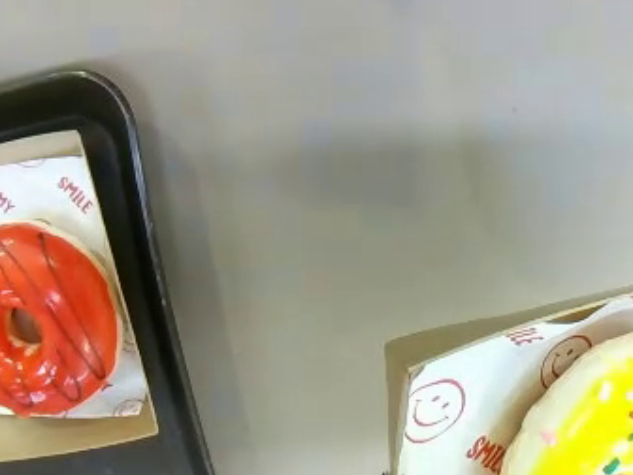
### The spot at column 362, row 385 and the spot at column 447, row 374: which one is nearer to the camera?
the spot at column 447, row 374

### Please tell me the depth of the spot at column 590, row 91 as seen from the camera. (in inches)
approximately 12.3 inches

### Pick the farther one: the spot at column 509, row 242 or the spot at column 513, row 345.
the spot at column 509, row 242

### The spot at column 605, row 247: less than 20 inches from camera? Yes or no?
yes

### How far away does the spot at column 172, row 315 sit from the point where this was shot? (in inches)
approximately 12.6 inches

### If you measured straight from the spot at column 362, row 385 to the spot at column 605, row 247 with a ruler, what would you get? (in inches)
approximately 5.7 inches

